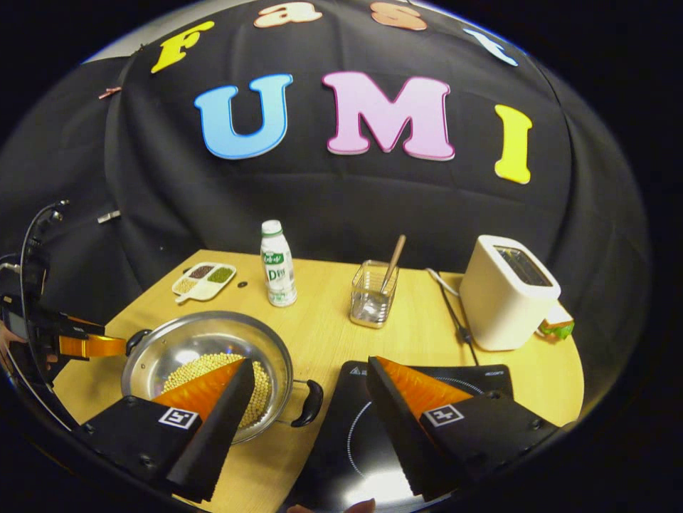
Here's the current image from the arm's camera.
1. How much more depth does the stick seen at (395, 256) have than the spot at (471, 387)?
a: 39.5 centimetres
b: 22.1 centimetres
b: 22.1 centimetres
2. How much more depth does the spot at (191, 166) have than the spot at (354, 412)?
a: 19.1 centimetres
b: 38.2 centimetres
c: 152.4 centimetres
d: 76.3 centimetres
b: 38.2 centimetres
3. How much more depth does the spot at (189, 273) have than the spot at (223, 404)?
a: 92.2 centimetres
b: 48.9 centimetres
b: 48.9 centimetres
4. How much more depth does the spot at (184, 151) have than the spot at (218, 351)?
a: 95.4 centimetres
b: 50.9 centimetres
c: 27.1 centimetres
c: 27.1 centimetres
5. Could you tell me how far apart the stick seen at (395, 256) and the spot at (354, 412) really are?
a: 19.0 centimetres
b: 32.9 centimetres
b: 32.9 centimetres
